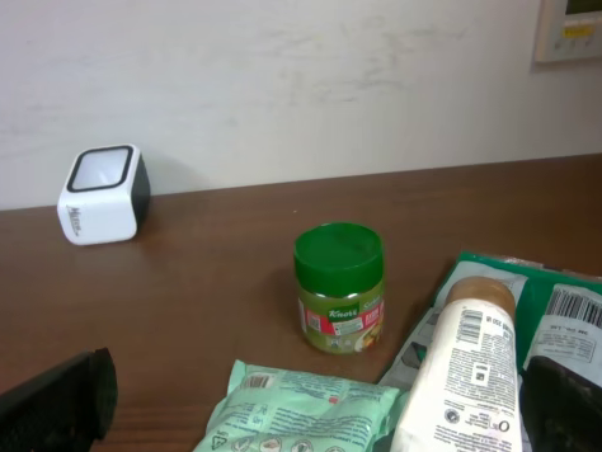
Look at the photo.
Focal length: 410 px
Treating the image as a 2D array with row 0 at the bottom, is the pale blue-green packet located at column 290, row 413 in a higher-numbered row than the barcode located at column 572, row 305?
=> no
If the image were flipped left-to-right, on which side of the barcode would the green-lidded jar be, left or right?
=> right
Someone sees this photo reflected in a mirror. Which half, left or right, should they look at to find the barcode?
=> left
